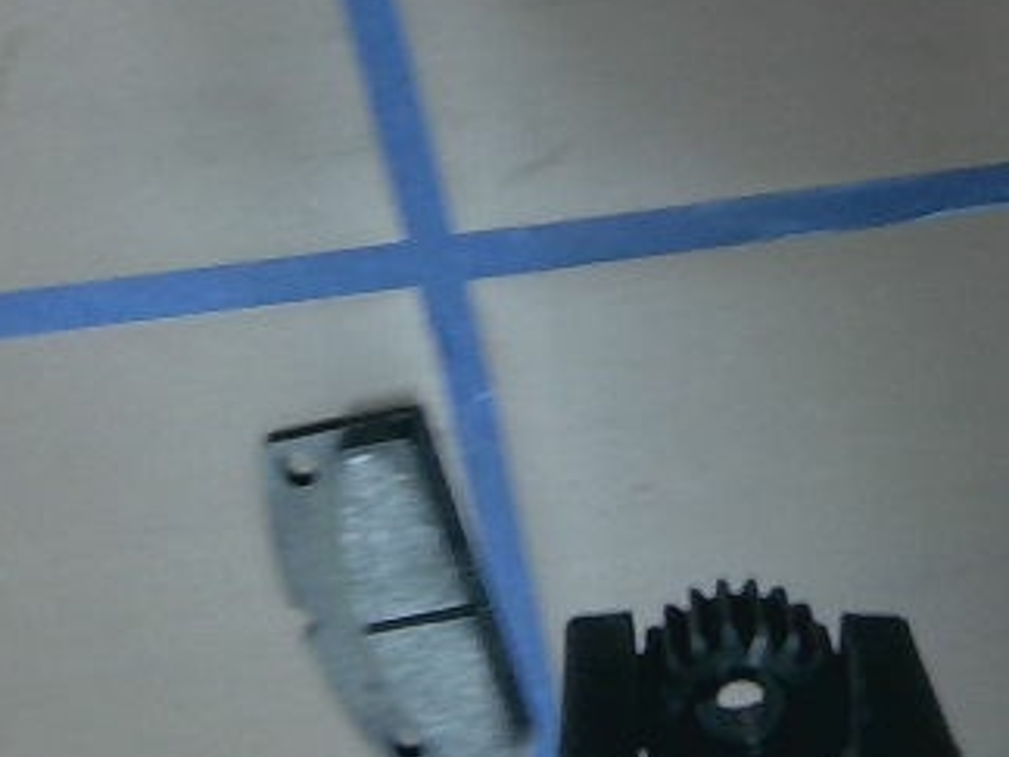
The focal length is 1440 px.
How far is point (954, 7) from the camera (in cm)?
27.5
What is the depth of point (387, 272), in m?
0.290
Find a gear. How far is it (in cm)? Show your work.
Position in the image: (745, 680)
Opposite edges: (643, 699), (842, 699)
Size in the image = 842 − 643 = 199 px
Physical size ≈ 1.9 cm
Depth = focal length × physical size ÷ size in the image = 1440 × 1.9 ÷ 199 = 13.7 cm
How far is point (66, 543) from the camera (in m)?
0.309
